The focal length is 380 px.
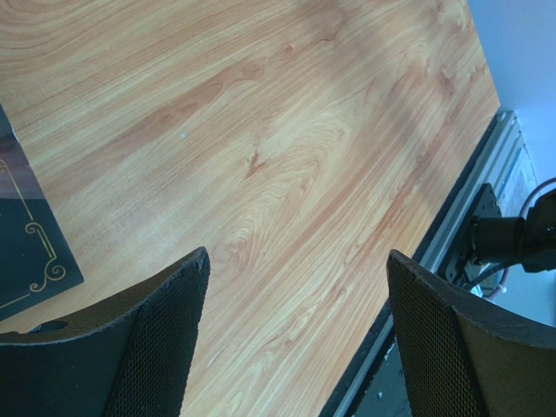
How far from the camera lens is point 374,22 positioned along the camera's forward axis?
40.8 centimetres

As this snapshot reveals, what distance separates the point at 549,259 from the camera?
413 mm

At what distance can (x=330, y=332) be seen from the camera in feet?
1.099

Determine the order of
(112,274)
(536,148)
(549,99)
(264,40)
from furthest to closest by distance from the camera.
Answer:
(536,148), (549,99), (264,40), (112,274)

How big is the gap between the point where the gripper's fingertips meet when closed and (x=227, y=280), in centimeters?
13.5

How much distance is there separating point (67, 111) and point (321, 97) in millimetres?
210

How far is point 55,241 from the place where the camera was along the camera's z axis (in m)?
0.200

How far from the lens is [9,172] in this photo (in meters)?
0.188

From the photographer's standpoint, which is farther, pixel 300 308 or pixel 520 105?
pixel 520 105

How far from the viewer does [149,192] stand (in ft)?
0.794

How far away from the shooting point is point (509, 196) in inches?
24.17

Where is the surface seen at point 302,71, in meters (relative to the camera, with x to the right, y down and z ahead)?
(0.022, -0.122, 0.333)

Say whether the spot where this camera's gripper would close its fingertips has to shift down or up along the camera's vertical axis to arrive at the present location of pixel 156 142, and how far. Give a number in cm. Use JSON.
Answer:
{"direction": "up", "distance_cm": 6.3}

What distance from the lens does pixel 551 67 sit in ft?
1.911

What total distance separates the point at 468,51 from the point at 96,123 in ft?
1.823

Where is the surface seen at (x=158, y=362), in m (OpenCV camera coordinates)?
(-0.031, 0.040, 0.099)

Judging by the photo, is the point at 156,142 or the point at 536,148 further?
the point at 536,148

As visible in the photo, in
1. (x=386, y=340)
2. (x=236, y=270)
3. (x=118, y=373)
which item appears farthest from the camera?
(x=386, y=340)

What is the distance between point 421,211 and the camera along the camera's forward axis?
17.47 inches

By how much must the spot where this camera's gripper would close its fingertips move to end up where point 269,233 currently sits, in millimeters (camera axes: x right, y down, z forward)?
(-14, 0, 150)

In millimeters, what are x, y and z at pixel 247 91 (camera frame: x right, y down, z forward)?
(-23, -91, 295)

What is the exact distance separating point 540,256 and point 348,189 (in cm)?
25.5

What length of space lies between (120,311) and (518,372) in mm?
80

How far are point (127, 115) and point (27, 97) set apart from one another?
0.051m

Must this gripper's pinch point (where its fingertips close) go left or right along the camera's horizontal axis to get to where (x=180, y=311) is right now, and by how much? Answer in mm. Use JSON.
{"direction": "left", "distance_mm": 37}

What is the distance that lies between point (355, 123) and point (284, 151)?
104mm

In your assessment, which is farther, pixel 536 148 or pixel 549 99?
pixel 536 148
